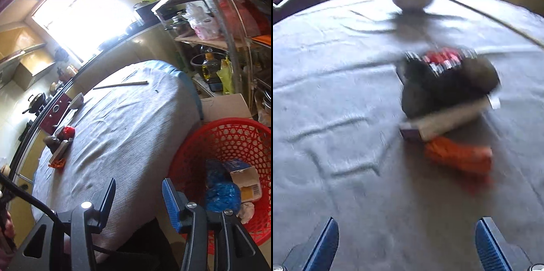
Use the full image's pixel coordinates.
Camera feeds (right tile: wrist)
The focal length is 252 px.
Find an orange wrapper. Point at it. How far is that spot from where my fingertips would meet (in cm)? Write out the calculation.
Where the fingertips would meet: pixel (404, 222), depth: about 13.1 cm
Orange wrapper: pixel (458, 156), depth: about 23.9 cm
Ahead = object depth - fingertip depth = 23.9 - 13.1 = 10.8 cm
Right of the fingertips: about 5.2 cm
Down from the fingertips: about -3.6 cm
Distance = sqrt(ahead^2 + right^2 + down^2) = sqrt(10.8^2 + 5.2^2 + (-3.6)^2) = 12.5 cm
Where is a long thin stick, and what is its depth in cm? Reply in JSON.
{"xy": [529, 37], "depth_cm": 45.9}
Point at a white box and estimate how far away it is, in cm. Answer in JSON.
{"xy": [446, 121], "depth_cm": 25.2}
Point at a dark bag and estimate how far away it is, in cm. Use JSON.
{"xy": [446, 84], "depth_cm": 24.2}
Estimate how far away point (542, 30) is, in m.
0.501
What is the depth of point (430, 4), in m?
0.488
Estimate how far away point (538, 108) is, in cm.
32.2
